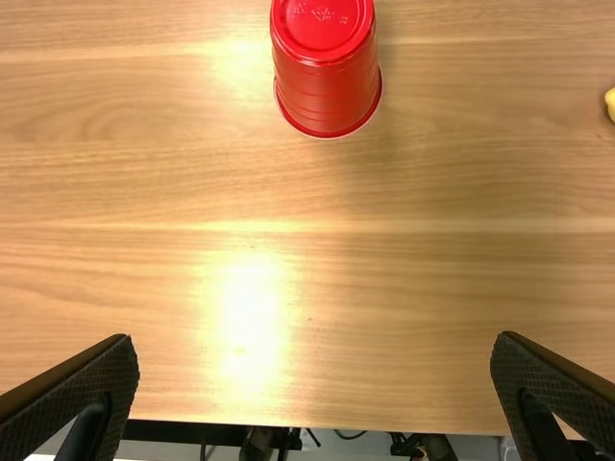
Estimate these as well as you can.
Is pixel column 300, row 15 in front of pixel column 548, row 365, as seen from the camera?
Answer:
No
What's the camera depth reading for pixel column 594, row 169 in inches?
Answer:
12.4
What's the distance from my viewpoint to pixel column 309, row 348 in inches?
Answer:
13.0
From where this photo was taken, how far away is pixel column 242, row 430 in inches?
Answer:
13.9
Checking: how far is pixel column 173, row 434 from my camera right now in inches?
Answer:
14.3
